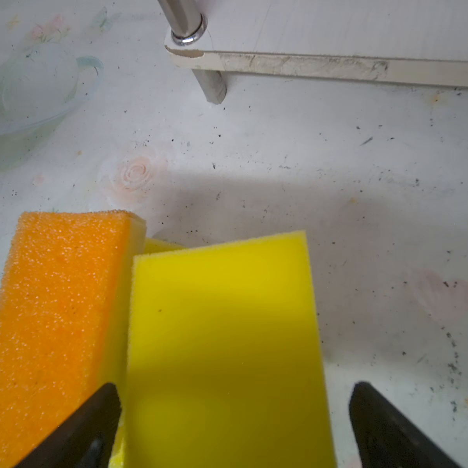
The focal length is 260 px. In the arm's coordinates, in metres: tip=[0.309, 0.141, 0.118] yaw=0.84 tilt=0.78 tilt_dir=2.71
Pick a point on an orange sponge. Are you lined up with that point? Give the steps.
Orange sponge: at (50, 307)
Going straight down, the gripper lands at: (237, 394)
Gap right in the picture ~ -0.097 m
Gap up in the picture ~ 0.029 m
Picture right, in the arm's axes = (cos(yaw), sin(yaw)) = (cos(0.84), sin(0.84)) = (0.667, 0.745)
Picture up, in the arm's axes = (-sin(yaw), cos(yaw)) = (-0.745, 0.667)
Move = gap right * picture right + gap up * picture up = -0.097 * (0.667, 0.745) + 0.029 * (-0.745, 0.667) = (-0.086, -0.053) m
New position = tip + move = (0.309, 0.141) + (-0.086, -0.053) = (0.223, 0.088) m
Distance to move = sqrt((-0.086)**2 + (-0.053)**2) = 0.101 m
Lined up (within 0.02 m)? 0.101 >= 0.02, so no
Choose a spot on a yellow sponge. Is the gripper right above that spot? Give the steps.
Yellow sponge: at (224, 324)
Going straight down, the gripper lands at: (237, 394)
Gap right in the picture ~ -0.003 m
Gap up in the picture ~ 0.023 m
Picture right, in the arm's axes = (cos(yaw), sin(yaw)) = (cos(0.84), sin(0.84)) = (0.667, 0.745)
Picture up, in the arm's axes = (-sin(yaw), cos(yaw)) = (-0.745, 0.667)
Move = gap right * picture right + gap up * picture up = -0.003 * (0.667, 0.745) + 0.023 * (-0.745, 0.667) = (-0.019, 0.013) m
New position = tip + move = (0.309, 0.141) + (-0.019, 0.013) = (0.290, 0.154) m
Distance to move = sqrt((-0.019)**2 + 0.013**2) = 0.023 m
Lined up (within 0.02 m)? 0.023 >= 0.02, so no
